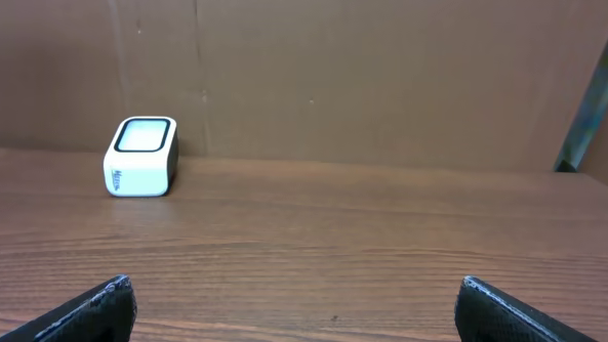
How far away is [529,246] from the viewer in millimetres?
419

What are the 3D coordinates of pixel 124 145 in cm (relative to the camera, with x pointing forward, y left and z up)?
(48.3, 26.6, 3.7)

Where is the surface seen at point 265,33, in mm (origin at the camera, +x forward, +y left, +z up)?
(542, 64, 226)

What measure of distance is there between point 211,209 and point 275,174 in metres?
0.143

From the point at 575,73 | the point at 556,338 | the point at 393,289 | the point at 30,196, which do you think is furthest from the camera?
the point at 575,73

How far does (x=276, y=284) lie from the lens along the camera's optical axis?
0.342 meters

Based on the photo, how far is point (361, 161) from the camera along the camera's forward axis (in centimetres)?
63.2

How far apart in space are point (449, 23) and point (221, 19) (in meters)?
0.363

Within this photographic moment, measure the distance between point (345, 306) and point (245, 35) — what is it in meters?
0.441

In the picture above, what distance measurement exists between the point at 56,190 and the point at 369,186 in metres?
0.485

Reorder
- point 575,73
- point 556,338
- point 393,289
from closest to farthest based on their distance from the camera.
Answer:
point 556,338 → point 393,289 → point 575,73

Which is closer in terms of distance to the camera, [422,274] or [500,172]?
[422,274]

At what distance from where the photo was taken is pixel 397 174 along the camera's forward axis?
1.942ft

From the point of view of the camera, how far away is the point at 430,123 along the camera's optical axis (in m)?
0.598

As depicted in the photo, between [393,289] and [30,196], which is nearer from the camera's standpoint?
[393,289]

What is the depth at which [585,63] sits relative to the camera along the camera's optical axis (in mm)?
551

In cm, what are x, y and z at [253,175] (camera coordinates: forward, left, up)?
(56.5, 8.6, -0.8)

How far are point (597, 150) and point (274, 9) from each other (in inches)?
24.06

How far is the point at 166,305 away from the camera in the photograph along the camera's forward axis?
309 mm

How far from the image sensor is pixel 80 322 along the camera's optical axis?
70mm

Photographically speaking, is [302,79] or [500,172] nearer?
[302,79]

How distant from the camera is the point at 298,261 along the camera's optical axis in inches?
14.74

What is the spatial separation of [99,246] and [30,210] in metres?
0.151
